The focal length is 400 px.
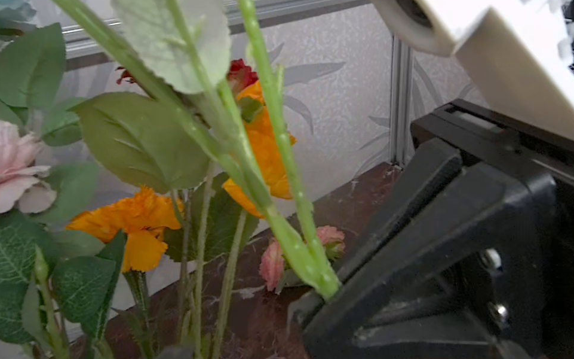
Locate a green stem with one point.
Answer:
(294, 237)

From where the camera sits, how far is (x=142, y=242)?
29.0 centimetres

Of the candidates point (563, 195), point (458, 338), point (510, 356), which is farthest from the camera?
point (458, 338)

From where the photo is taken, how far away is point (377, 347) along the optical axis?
135mm

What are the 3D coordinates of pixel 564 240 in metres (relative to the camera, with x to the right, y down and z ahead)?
(0.086, 0.018, 0.116)

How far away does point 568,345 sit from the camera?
0.403 feet

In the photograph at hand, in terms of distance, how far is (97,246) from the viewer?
0.269 meters

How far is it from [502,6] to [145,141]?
9.07 inches

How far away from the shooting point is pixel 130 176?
29.1cm

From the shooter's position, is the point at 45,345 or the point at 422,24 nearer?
the point at 422,24

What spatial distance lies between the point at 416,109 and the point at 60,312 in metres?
0.801

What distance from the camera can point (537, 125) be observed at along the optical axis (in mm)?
127

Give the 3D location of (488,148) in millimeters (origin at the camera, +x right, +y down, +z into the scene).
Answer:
(70, -10, 131)

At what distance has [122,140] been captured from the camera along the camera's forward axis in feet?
0.887

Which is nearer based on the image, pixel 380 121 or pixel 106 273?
pixel 106 273

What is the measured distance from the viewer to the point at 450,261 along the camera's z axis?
4.71 inches

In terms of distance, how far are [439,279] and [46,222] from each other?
22.1 cm

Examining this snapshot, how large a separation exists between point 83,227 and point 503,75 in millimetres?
256
